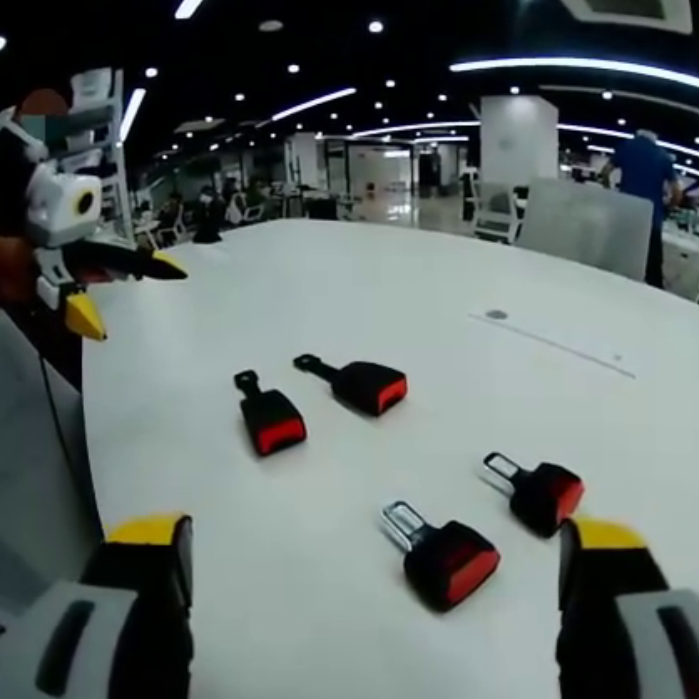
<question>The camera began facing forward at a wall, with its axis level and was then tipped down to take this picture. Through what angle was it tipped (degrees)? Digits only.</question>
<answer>28</answer>
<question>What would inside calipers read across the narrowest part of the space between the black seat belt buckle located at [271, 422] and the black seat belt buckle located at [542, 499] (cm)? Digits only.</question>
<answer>15.4</answer>
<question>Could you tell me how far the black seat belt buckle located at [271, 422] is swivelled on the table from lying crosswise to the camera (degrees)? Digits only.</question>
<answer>57</answer>
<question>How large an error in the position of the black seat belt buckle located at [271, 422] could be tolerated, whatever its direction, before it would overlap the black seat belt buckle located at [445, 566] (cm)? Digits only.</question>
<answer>10.5</answer>
